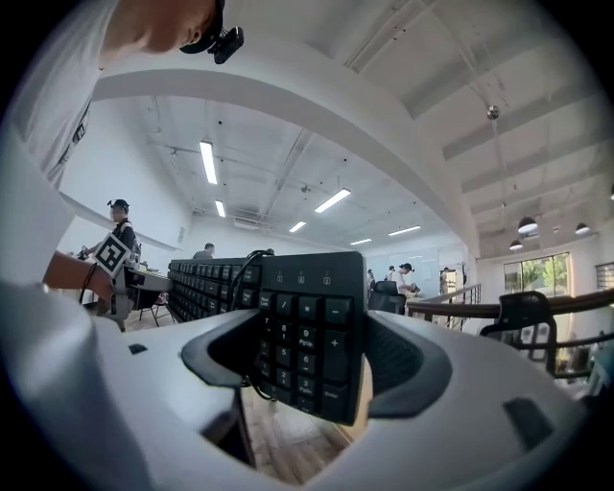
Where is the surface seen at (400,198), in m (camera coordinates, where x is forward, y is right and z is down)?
(4.050, 2.764, -1.311)

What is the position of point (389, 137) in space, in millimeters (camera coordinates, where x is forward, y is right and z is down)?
(1059, 704, -942)

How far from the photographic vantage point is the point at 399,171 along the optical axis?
3.750 ft

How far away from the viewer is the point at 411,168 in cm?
109.6

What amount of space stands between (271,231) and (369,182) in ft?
13.641

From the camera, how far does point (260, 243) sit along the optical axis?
5667 millimetres

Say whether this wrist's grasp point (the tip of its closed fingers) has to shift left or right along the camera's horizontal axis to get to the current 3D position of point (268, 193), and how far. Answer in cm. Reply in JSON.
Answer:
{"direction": "left", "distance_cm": 130.5}

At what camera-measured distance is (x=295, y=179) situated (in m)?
3.289

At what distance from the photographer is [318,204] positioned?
15.566 feet

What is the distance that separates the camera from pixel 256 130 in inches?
81.29

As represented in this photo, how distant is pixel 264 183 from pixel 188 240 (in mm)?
3720

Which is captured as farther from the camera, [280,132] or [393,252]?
[393,252]

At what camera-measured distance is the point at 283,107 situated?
0.721m

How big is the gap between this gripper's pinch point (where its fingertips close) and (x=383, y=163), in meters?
1.374

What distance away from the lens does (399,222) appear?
5.345 m

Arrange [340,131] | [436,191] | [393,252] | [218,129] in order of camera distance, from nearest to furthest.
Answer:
[340,131] → [436,191] → [218,129] → [393,252]

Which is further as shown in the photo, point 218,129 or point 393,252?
point 393,252

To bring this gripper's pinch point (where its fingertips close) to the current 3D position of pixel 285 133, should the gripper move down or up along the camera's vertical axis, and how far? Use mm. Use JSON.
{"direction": "up", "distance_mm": 1915}

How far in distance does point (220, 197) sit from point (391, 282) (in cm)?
505.5

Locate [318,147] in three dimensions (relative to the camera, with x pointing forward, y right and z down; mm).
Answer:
(2589, 102, -1870)

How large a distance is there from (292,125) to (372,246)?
20.139ft

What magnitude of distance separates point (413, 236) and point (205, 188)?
24.991ft

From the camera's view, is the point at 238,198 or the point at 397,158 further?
the point at 238,198

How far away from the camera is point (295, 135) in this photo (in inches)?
86.14

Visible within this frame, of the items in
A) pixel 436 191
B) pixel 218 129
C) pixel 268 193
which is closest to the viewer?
pixel 436 191

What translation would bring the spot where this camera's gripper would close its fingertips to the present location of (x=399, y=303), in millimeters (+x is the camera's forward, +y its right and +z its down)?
(1469, 1102, 746)

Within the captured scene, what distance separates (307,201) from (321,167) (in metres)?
1.559
